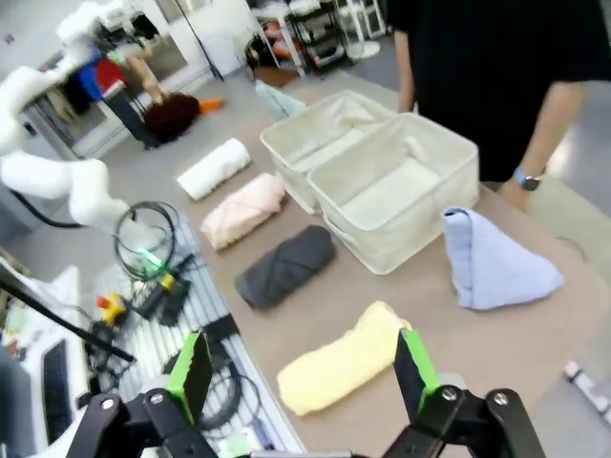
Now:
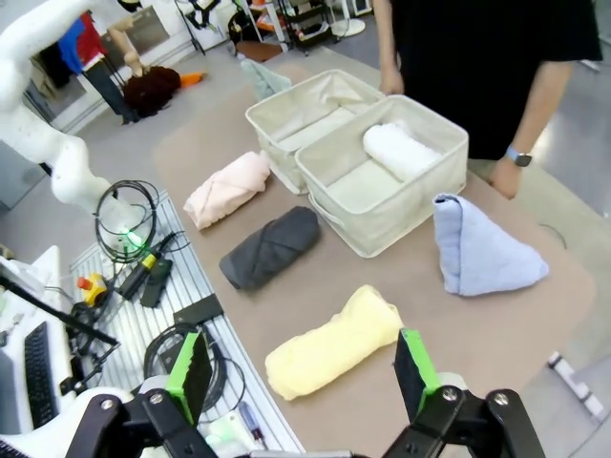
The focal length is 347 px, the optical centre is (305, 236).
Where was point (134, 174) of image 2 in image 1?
[154, 196]
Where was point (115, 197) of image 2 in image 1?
[134, 219]
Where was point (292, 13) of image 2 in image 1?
[307, 38]
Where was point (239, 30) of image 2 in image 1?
[255, 55]
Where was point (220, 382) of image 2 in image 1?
[235, 399]
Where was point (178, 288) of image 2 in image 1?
[195, 308]
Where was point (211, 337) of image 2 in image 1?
[227, 354]
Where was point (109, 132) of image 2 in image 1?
[130, 156]
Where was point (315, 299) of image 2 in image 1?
[329, 316]
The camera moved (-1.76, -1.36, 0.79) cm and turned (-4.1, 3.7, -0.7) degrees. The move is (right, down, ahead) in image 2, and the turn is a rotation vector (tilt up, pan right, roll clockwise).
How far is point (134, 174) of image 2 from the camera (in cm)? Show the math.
In image 1: (154, 196)
Lens distortion: too large to triangulate
Depth ≈ 262.2 cm
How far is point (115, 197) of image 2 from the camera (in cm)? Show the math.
In image 1: (134, 219)
Lens distortion: too large to triangulate
Depth ≈ 93.9 cm
